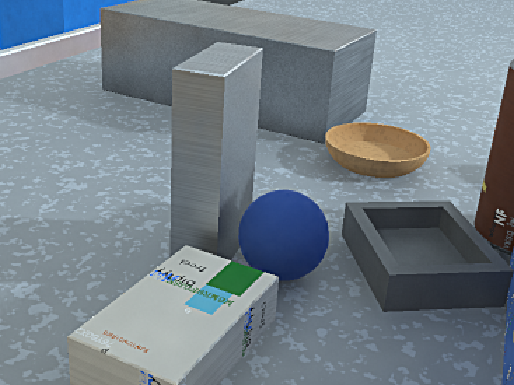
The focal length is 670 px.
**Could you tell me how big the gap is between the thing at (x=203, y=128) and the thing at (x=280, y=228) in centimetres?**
0.5

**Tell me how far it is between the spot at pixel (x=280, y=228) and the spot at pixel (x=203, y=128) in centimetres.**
6.9

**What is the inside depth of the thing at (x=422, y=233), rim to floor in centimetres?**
1.6

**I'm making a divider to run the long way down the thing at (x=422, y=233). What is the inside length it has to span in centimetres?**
6.9

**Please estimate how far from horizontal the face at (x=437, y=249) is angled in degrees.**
0

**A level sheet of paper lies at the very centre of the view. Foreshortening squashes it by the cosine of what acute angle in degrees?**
64

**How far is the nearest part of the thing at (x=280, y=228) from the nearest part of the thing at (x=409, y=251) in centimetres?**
2.4

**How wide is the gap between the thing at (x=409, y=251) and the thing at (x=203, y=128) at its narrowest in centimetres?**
6.1

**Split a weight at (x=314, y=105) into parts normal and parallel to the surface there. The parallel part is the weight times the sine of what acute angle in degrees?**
90

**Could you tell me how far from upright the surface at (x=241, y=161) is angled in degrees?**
0

